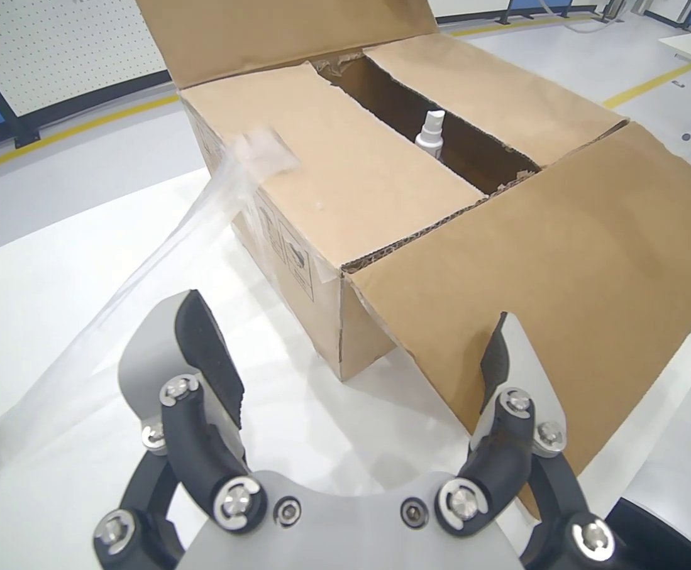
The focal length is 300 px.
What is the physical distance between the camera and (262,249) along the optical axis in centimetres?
26.4

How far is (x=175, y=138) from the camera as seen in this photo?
165.1 cm

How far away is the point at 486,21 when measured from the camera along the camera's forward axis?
3.148 m

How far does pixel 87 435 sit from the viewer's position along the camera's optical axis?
241 mm

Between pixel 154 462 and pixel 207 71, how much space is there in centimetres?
30.8

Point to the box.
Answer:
(292,265)

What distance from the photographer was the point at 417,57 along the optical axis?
304 millimetres

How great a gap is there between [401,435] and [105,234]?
0.421m

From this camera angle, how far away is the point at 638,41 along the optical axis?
3548mm

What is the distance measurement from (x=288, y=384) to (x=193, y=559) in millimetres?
226

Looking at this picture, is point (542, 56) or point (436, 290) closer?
point (436, 290)

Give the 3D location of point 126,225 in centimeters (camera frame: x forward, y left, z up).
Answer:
(38.7, 28.4, 7.8)

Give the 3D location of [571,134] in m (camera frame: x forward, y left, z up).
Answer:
(0.225, -0.174, 0.117)

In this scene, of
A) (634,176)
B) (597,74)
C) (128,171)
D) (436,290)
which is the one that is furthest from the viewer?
(597,74)

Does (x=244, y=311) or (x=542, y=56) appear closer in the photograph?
(x=244, y=311)

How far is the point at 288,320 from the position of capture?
31.1 centimetres

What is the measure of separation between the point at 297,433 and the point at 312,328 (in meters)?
0.091

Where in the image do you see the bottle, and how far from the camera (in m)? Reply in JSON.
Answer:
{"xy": [431, 132], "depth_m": 0.263}

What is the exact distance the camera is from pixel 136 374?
0.076 m
